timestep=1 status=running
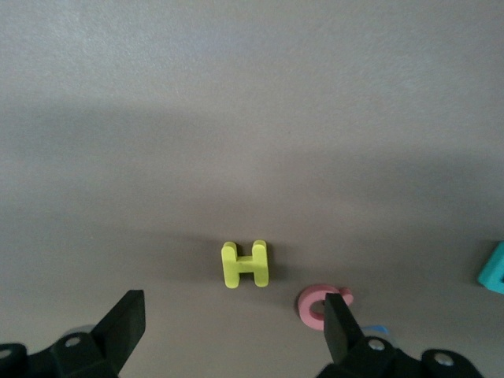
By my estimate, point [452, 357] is 94 millimetres from the camera.
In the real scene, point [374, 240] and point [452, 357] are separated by 111 millimetres, point to point.
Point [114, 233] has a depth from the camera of 208 millimetres.
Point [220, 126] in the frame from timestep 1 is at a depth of 185 millimetres.
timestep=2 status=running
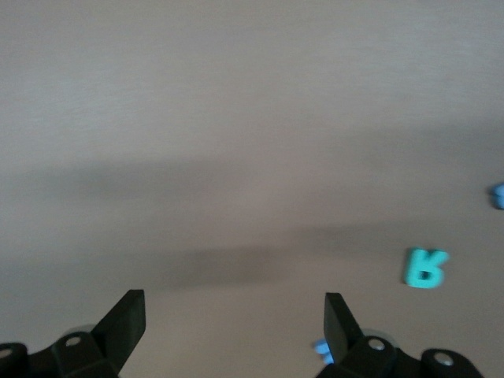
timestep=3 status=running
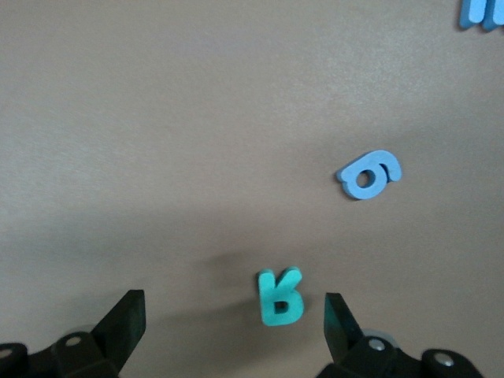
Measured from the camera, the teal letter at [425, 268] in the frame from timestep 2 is 249 millimetres away.
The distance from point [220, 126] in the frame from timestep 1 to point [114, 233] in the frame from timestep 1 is 104 millimetres.
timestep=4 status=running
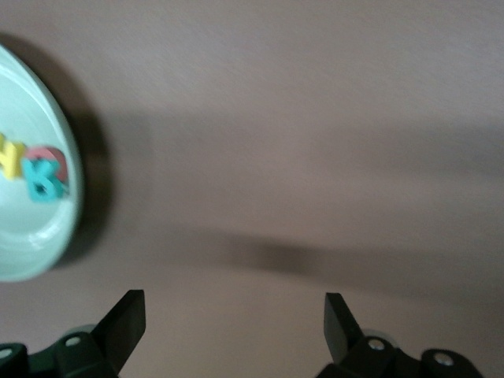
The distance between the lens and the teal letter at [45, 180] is 225 millimetres.
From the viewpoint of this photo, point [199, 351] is 264 millimetres away.
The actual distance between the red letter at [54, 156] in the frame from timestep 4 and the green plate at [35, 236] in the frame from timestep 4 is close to 79 millimetres.
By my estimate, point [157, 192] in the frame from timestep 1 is 198 millimetres from the camera.
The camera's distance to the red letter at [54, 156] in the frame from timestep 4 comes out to 228 millimetres.
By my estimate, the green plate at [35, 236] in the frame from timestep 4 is 257 millimetres from the camera.
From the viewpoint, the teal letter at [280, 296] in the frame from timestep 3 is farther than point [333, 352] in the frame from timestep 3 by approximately 49 millimetres.
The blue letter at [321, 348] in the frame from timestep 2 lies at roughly 274 millimetres from the camera.
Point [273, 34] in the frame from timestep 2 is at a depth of 224 millimetres.
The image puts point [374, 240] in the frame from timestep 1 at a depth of 202 millimetres.
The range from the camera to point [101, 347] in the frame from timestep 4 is 110 millimetres.
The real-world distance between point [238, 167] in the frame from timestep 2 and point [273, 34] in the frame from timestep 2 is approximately 103 millimetres.
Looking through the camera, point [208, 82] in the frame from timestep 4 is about 200 millimetres away.
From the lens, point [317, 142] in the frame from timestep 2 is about 240 millimetres away.
